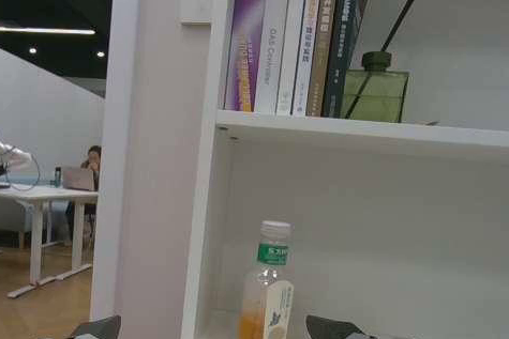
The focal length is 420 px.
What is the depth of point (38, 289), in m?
3.239
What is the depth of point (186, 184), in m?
0.830
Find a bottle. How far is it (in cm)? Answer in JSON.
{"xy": [269, 291], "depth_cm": 56.5}
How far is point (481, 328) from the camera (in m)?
0.736
